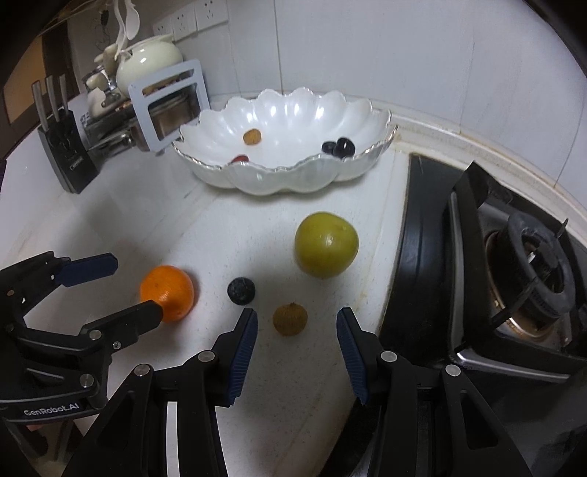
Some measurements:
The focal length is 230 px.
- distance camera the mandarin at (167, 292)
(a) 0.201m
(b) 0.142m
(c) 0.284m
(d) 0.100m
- (b) 0.142m
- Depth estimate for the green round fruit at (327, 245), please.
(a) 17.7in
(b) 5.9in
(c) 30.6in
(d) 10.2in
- (b) 5.9in
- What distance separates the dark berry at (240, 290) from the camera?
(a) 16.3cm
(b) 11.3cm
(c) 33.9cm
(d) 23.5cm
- (a) 16.3cm
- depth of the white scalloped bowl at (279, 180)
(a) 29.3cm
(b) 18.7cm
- (b) 18.7cm
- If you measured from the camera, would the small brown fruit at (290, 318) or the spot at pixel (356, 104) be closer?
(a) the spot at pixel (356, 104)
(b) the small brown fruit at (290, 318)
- (b) the small brown fruit at (290, 318)
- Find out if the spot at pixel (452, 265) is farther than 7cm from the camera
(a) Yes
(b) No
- (a) Yes
